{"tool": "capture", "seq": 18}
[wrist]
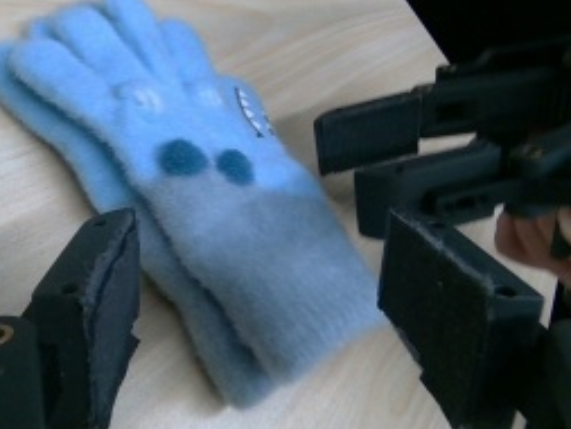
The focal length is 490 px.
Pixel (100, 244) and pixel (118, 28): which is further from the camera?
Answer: pixel (118, 28)
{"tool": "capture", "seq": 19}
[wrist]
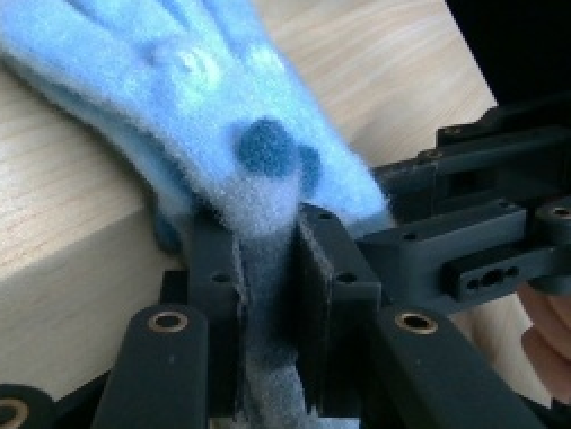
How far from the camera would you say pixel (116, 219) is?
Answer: 101 mm
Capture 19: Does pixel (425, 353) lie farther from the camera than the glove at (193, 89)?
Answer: no
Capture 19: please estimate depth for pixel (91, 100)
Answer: 82 mm
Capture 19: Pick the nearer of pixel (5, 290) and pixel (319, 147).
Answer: pixel (5, 290)
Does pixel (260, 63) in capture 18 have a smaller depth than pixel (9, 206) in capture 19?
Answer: no
